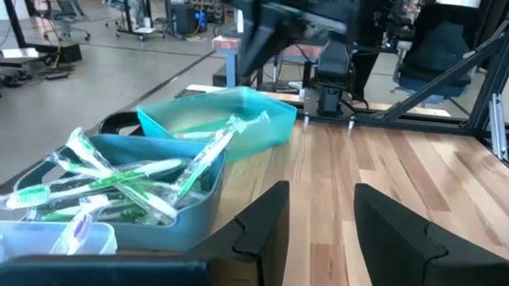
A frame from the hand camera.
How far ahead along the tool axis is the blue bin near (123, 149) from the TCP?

That'd be 29.8 centimetres.

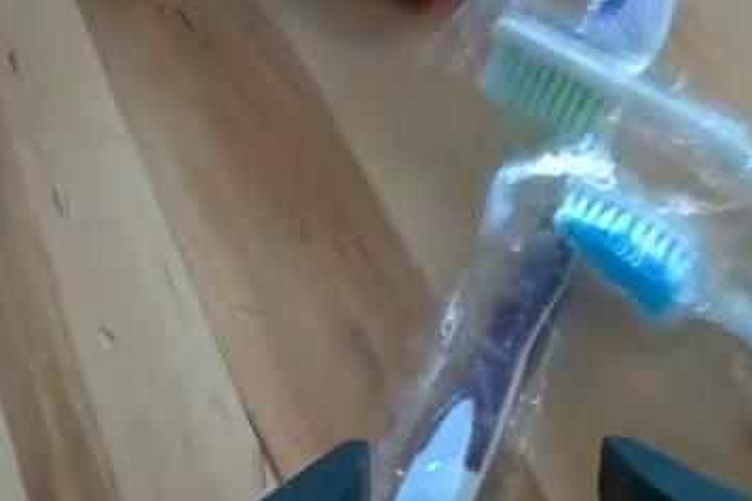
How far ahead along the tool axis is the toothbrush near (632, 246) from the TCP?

That'd be 2.6 centimetres.

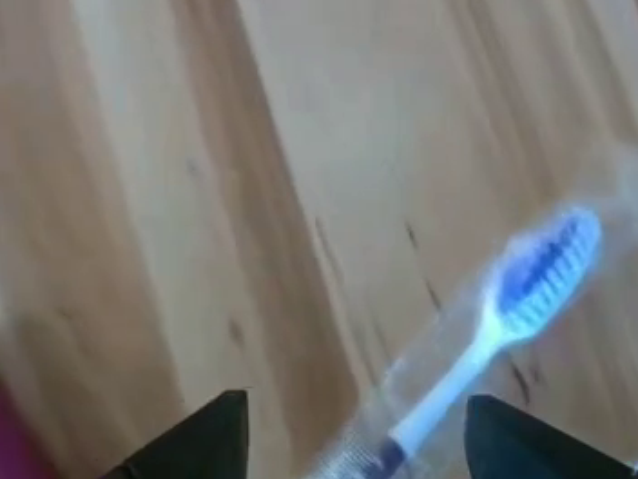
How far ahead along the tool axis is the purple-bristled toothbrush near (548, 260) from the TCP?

That'd be 3.3 centimetres.

